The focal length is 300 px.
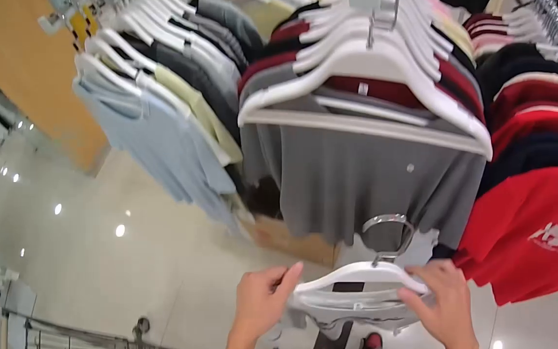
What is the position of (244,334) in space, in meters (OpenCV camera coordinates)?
(-0.050, 0.218, 0.369)

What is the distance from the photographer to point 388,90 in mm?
403

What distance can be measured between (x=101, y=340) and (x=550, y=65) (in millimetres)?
1476

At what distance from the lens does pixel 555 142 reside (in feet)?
1.032

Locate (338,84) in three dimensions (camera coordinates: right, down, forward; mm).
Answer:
(86, -135, 426)

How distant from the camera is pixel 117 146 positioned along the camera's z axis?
72.2cm

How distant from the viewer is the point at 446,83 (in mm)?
364

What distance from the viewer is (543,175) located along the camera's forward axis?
31.8 centimetres

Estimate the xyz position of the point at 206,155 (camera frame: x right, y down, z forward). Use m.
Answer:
(-0.132, -0.037, 0.541)

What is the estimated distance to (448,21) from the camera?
672 millimetres

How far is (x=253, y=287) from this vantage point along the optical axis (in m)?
0.390

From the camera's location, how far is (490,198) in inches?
16.40

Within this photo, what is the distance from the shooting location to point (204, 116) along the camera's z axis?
50.6 centimetres
